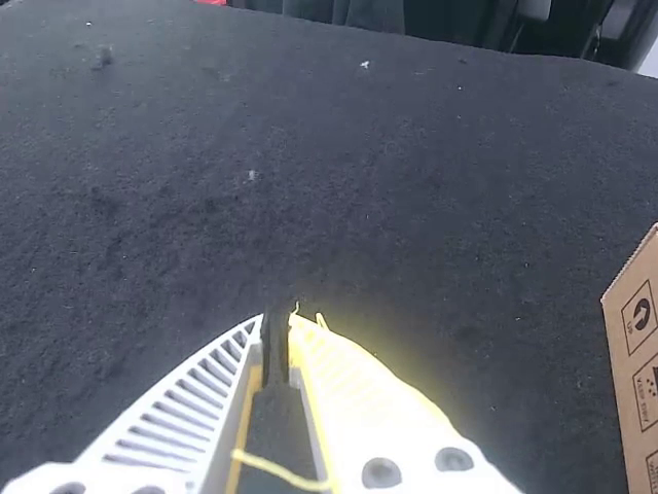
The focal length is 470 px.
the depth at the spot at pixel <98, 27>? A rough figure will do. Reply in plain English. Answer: From where the picture was taken, the spot at pixel <98, 27> is about 472 millimetres away.
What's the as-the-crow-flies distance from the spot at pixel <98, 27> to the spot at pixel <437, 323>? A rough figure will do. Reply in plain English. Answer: distance from the spot at pixel <98, 27> to the spot at pixel <437, 323> is roughly 444 millimetres
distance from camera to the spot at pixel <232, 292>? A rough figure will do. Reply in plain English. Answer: The distance from the camera to the spot at pixel <232, 292> is 262 millimetres.
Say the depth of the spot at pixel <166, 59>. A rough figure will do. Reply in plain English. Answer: The camera sees the spot at pixel <166, 59> at a depth of 430 millimetres.
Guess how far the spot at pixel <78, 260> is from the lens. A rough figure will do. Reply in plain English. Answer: Relative to the camera, the spot at pixel <78, 260> sits at a depth of 276 millimetres.
